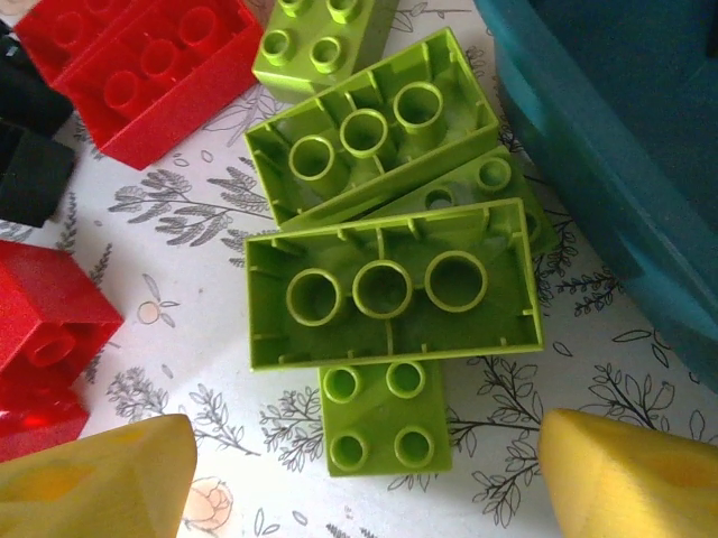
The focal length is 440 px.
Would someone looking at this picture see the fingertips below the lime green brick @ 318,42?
Yes
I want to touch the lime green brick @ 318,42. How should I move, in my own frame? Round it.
Left 1 inch, up 3 inches, forward 3 inches
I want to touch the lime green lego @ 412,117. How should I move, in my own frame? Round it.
Right 1 inch, up 2 inches, forward 2 inches
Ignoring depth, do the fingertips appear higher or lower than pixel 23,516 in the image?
Higher
